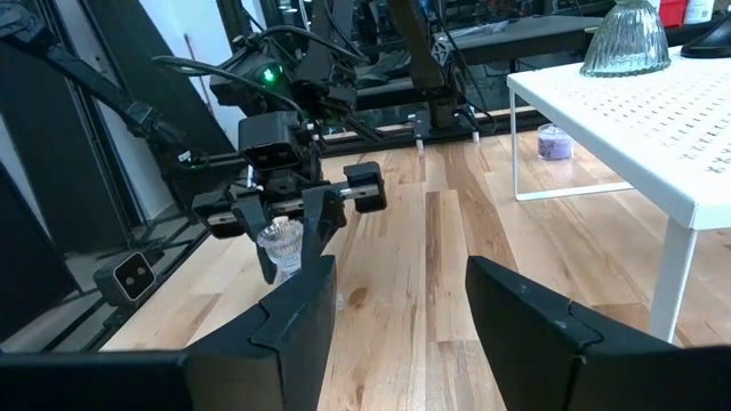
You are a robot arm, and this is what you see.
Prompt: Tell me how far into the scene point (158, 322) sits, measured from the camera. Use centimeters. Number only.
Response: 38.0

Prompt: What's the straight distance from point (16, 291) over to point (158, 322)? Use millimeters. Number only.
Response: 2508

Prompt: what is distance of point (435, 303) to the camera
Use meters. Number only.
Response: 0.337

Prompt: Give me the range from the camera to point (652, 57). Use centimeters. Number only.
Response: 30.7

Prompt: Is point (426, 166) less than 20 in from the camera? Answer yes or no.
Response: No

